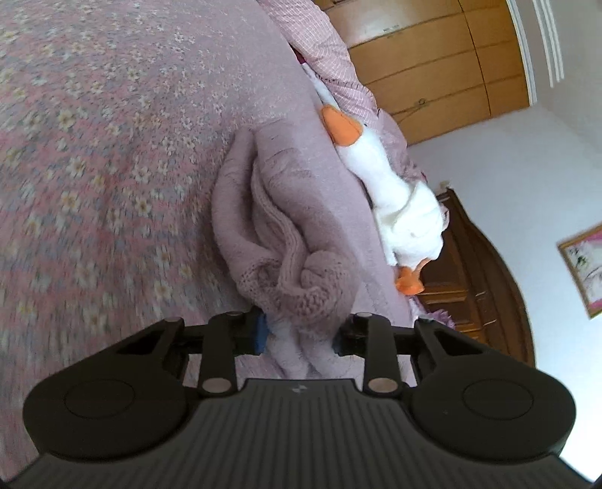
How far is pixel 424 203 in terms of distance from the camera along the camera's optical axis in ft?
3.021

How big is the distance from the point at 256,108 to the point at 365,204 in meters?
0.595

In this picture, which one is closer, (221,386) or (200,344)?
(221,386)

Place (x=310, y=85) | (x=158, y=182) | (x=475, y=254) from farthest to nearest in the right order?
(x=475, y=254)
(x=310, y=85)
(x=158, y=182)

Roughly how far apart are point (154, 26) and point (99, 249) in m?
0.201

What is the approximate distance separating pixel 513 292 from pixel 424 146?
1.911 meters

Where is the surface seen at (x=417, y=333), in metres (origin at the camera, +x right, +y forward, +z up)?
(0.041, 0.090, -0.034)

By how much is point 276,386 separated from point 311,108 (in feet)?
2.117

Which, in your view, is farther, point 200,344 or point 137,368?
point 200,344

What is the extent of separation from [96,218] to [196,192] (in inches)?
3.21

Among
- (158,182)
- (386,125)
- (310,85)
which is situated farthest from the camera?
(386,125)

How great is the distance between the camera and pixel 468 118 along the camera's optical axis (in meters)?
2.452

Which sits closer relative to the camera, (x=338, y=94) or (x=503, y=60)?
(x=338, y=94)

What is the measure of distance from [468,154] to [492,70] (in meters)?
1.029

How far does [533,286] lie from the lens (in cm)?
129.0

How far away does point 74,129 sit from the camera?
0.099 metres

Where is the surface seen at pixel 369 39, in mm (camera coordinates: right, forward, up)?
(622, 2034, 1784)

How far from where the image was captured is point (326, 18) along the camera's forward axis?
2.216 feet

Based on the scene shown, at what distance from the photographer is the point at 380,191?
0.879 meters

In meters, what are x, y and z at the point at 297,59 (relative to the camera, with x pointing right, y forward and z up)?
(-0.009, 0.756, 0.555)

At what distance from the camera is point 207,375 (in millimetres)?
65

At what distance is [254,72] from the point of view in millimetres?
351

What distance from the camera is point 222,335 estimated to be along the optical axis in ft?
0.283
